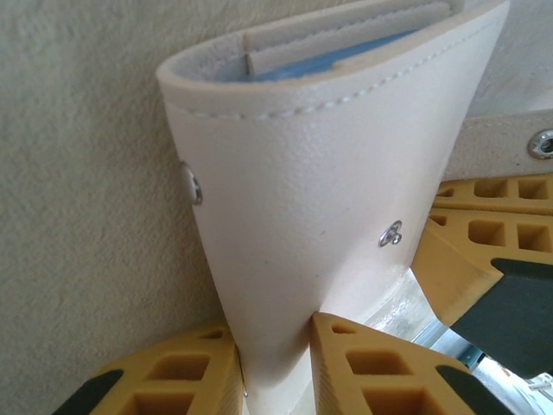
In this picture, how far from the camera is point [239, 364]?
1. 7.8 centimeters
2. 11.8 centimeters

1

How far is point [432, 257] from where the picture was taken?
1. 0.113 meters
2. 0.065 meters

1

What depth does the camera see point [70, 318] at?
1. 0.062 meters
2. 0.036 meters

1

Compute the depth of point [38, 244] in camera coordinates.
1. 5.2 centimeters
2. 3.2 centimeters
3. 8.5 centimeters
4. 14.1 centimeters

1

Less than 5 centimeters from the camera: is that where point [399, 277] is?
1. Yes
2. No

2

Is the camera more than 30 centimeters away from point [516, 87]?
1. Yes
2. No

2

